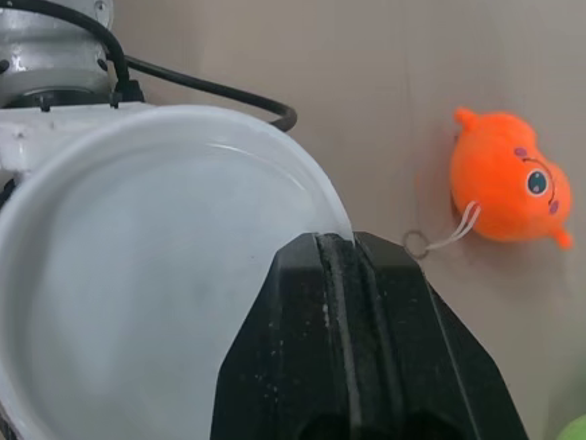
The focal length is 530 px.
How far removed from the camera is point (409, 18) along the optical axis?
0.387 meters

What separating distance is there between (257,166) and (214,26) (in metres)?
0.232

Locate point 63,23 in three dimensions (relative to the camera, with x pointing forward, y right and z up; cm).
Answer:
(20.8, -9.2, 7.9)

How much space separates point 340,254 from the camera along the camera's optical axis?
86 millimetres

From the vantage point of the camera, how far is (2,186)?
0.199 meters

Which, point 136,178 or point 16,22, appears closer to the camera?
point 136,178

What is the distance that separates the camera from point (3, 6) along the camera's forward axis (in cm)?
19.1

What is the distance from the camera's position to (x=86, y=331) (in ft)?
0.307

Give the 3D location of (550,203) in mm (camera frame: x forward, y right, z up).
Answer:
(309, 152, 10)

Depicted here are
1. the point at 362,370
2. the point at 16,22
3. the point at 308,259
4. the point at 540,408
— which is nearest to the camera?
the point at 362,370

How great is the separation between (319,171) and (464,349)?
4.9 cm

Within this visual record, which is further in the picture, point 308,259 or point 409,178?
point 409,178

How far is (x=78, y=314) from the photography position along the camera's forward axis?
94 mm

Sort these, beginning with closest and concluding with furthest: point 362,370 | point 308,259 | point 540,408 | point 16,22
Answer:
point 362,370 < point 308,259 < point 16,22 < point 540,408

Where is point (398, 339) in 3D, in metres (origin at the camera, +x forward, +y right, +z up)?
(0.063, 0.013, -0.014)

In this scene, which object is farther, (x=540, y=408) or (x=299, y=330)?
(x=540, y=408)

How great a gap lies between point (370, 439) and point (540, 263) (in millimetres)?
349

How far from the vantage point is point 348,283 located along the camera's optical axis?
0.076 meters

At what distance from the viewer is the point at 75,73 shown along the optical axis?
0.209m

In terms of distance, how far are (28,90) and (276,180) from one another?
0.145m

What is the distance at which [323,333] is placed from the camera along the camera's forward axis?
6.5cm

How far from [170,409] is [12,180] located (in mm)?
139

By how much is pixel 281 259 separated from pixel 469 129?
28.9cm
